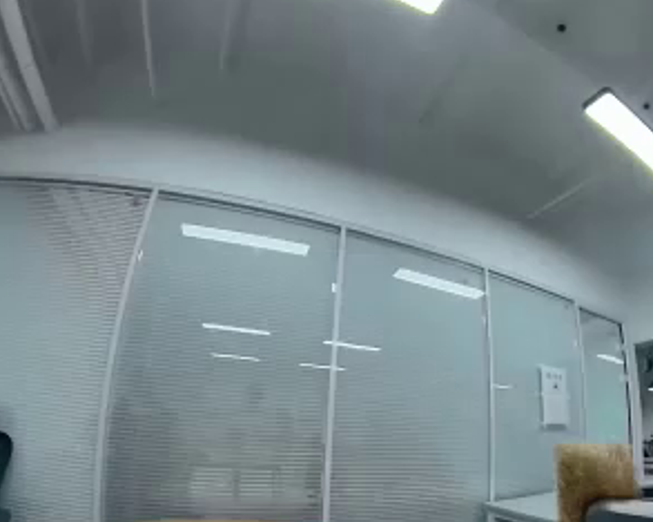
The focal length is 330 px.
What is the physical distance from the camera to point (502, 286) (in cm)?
239.3

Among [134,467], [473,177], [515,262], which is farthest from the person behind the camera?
[473,177]

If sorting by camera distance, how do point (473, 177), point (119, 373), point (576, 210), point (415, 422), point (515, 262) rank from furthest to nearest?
point (576, 210) > point (473, 177) > point (515, 262) > point (415, 422) > point (119, 373)

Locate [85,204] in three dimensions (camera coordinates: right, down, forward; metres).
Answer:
(-1.358, -0.388, 1.828)

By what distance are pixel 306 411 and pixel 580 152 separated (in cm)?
323.6

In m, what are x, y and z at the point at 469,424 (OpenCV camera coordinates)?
(0.883, 0.989, 1.785)

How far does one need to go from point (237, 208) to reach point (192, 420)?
1.206 m

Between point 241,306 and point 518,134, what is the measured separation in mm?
2683

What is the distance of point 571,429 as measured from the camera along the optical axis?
6.558 ft

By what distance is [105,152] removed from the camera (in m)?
2.002

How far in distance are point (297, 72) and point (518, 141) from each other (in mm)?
1928

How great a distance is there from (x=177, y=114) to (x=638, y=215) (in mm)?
4417

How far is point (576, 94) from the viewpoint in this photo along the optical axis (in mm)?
2314

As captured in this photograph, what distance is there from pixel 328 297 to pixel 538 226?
2265 mm

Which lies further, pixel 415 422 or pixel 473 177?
pixel 473 177

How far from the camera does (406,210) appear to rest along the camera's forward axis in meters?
2.430

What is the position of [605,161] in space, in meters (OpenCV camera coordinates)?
(2.556, -1.132, 2.670)

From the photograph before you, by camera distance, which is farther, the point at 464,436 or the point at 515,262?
the point at 515,262

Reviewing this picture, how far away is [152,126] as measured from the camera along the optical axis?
2.171 m

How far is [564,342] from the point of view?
93.20 inches

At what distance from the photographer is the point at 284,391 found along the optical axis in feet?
5.348

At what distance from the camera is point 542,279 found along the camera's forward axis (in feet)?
8.555

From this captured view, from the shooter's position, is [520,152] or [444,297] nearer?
[444,297]
